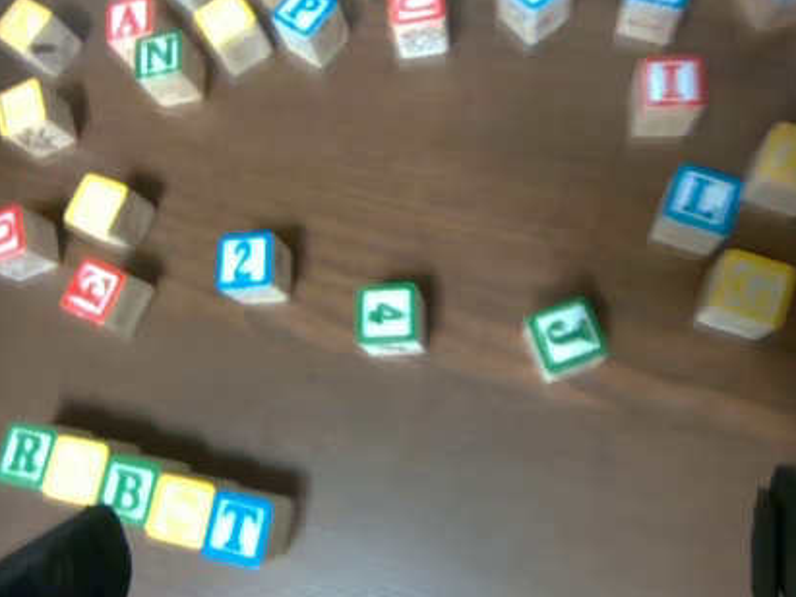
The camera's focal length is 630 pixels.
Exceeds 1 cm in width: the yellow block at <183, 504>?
yes

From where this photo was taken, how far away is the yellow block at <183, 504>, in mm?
299

